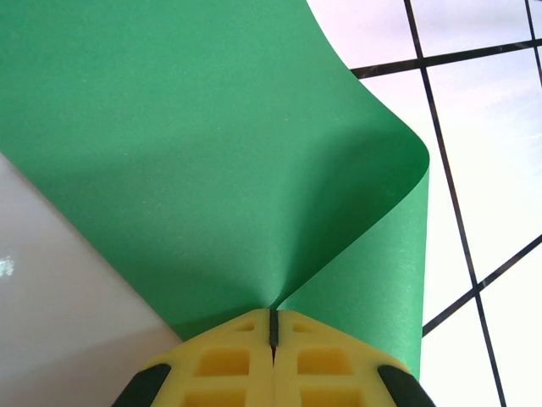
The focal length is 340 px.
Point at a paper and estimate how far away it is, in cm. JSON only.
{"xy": [212, 152], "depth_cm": 9.1}
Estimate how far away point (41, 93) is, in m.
0.073
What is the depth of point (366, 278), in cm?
10.2
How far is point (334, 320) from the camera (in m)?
0.099
